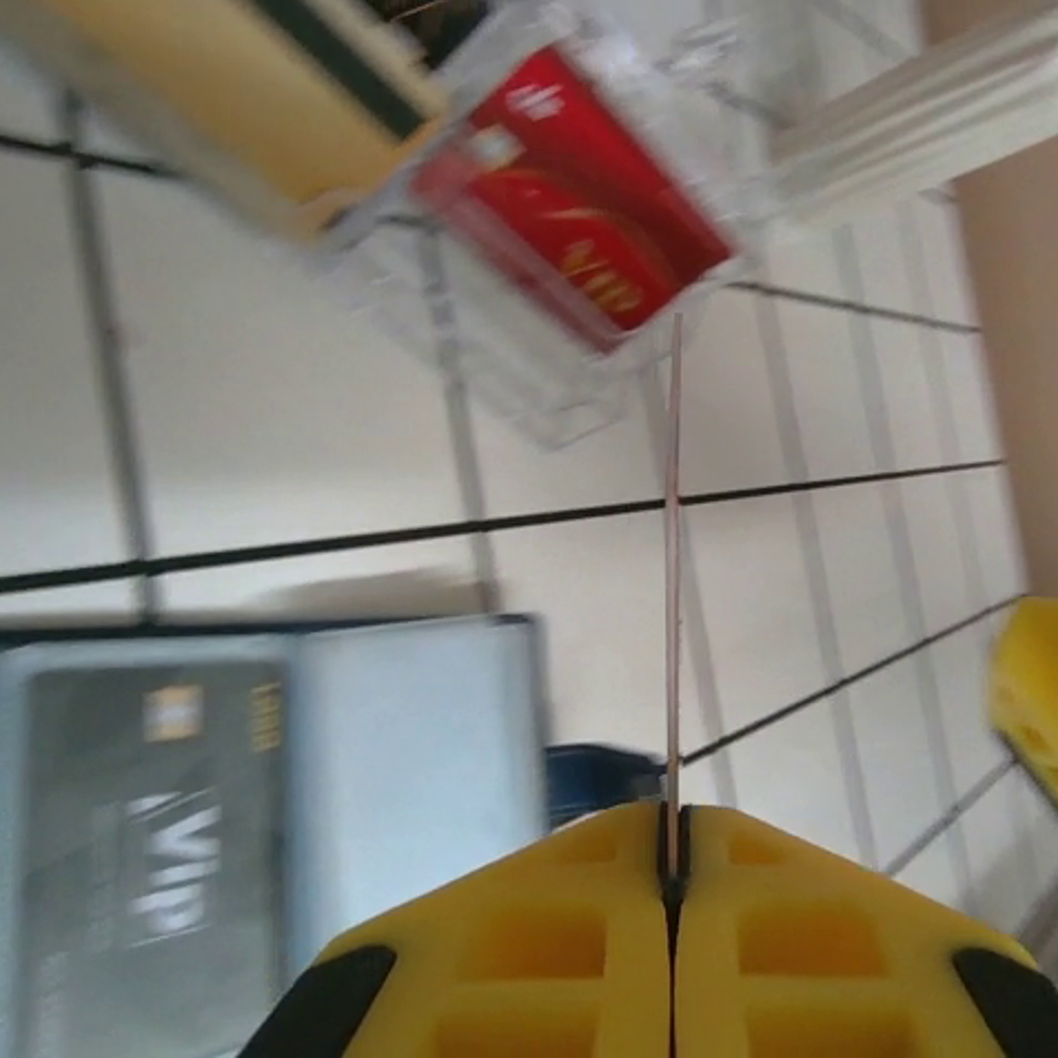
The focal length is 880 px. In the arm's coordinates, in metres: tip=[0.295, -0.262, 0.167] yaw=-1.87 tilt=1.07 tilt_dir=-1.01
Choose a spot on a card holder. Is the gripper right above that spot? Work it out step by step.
Card holder: pixel (267, 817)
Spot straight below the gripper: (145, 805)
Gap right in the image ~ 0.027 m
Gap up in the image ~ -0.003 m
Image right, in the arm's axes = (cos(yaw), sin(yaw)) = (cos(-1.87), sin(-1.87)) = (-0.295, -0.956)
Image up, in the arm's axes = (-sin(yaw), cos(yaw)) = (0.956, -0.295)
Move = gap right * image right + gap up * image up = 0.027 * (-0.295, -0.956) + (-0.003) * (0.956, -0.295) = (-0.011, -0.025) m
Goal = tip + move = (0.295, -0.262) + (-0.011, -0.025) = (0.284, -0.287) m
Distance to move = sqrt((-0.011)**2 + (-0.025)**2) = 0.027 m
Lined up (within 0.02 m)? 0.027 >= 0.02, so no
